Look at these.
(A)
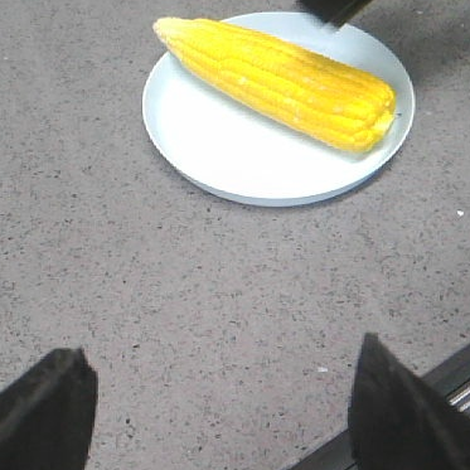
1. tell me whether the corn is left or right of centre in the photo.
right
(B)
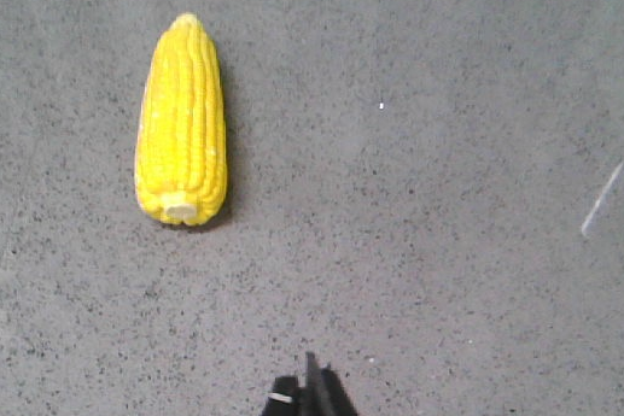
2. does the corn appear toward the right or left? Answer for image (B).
left
